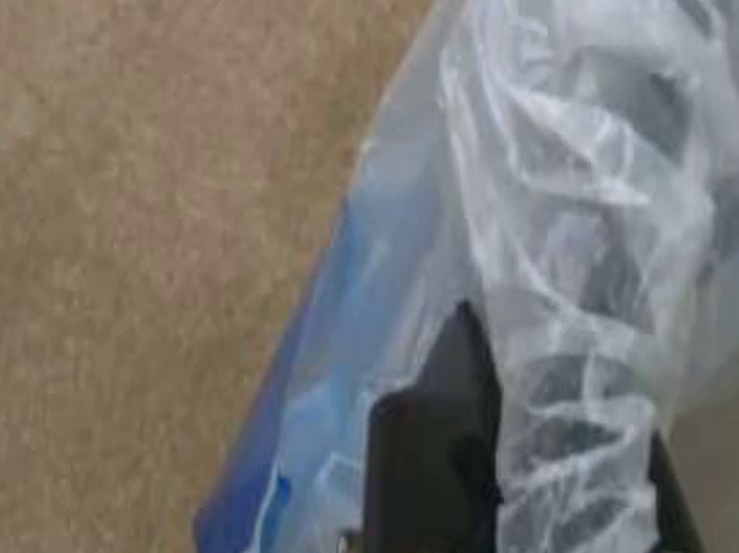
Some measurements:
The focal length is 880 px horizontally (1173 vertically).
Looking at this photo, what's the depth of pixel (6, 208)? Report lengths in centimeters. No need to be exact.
Approximately 48 centimeters.
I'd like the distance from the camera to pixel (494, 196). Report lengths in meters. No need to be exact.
Close to 0.13 meters.
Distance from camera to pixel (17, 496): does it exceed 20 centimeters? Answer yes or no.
yes
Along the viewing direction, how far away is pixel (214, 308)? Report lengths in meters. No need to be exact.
About 0.48 meters.
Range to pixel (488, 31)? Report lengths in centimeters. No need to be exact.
I'd estimate 13 centimeters.
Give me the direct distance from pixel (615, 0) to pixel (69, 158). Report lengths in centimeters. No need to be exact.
About 42 centimeters apart.
